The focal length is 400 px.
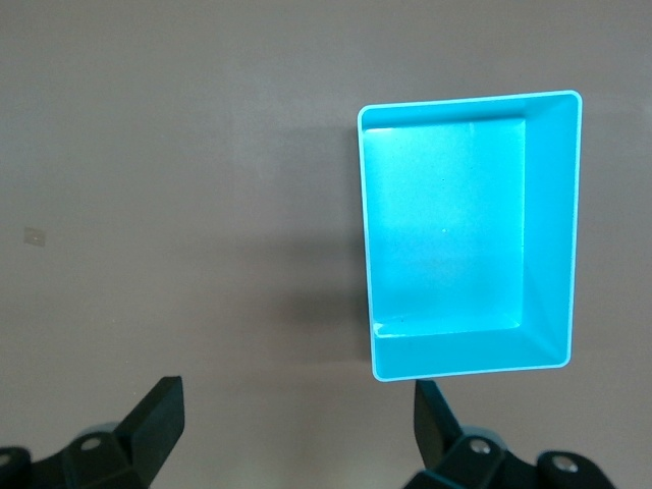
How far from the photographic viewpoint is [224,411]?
59.4 cm

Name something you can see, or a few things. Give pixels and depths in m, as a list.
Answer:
- box (553,234): 0.480 m

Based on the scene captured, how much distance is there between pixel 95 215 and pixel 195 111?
0.20m

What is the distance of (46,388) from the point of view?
58.3 cm

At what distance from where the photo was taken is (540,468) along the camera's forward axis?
0.10 m

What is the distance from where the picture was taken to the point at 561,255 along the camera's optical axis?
1.531 ft

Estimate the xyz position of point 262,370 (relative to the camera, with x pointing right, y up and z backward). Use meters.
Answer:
(-0.098, -0.184, -0.582)

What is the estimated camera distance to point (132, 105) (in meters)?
0.51

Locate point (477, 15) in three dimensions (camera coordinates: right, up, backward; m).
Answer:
(0.188, 0.292, -0.495)

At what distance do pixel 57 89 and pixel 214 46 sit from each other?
212 millimetres

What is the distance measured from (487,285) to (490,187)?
138 mm

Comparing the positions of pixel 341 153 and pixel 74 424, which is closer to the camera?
pixel 341 153

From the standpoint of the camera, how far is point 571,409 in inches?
23.53

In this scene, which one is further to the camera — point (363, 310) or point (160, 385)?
point (363, 310)

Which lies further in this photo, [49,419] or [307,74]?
[49,419]

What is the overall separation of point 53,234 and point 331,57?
448 millimetres

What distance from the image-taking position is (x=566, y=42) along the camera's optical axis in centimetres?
50.2

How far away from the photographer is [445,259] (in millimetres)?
551
